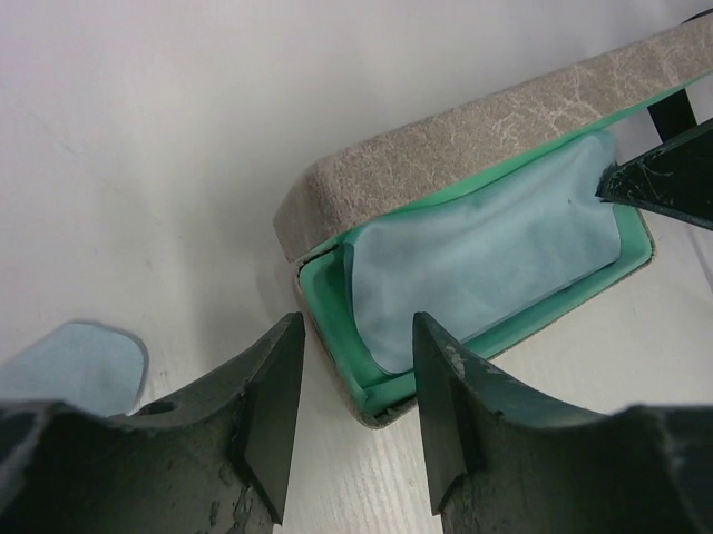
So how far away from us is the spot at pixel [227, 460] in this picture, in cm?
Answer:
6.2 centimetres
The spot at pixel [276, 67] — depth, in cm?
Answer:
17.4 centimetres
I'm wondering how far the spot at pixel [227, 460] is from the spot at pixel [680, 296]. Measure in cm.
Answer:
24.1 centimetres
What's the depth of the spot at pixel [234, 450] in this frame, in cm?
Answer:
6.5 centimetres
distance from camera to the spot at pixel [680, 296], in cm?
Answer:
22.0 centimetres
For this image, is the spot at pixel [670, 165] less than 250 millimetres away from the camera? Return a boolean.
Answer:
true
